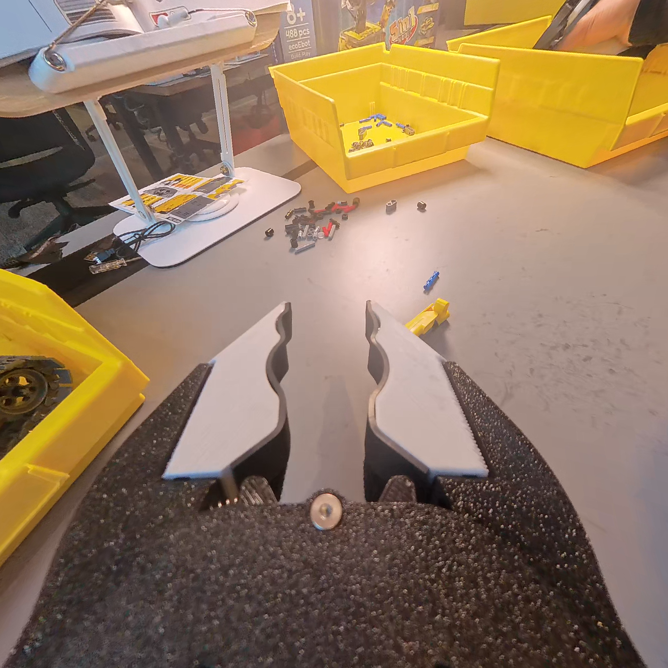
What's farther from the viewpoint: pixel x=398, y=223 or pixel x=211, y=467?
Answer:
pixel x=398, y=223
Is pixel x=607, y=195 or is pixel x=641, y=420 the farther one from the camera?
Answer:
pixel x=607, y=195
What's the depth of pixel x=251, y=271 in this frame?
Answer:
approximately 0.295 m
What's the camera depth reading for pixel x=399, y=371?
Answer:
approximately 0.091 m
Compute the depth of pixel x=546, y=326 in camera coordinates.
Answer:
approximately 0.213 m
